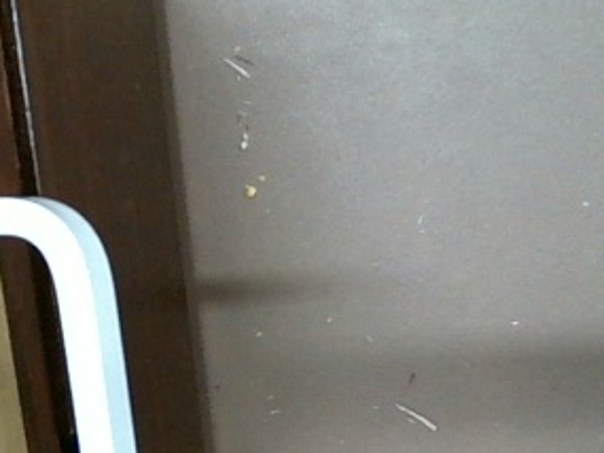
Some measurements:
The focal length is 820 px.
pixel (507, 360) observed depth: 29.3 cm
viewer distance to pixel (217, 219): 30.9 cm
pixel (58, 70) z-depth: 22.2 cm
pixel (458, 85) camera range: 29.0 cm
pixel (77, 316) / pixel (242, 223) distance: 15.1 cm
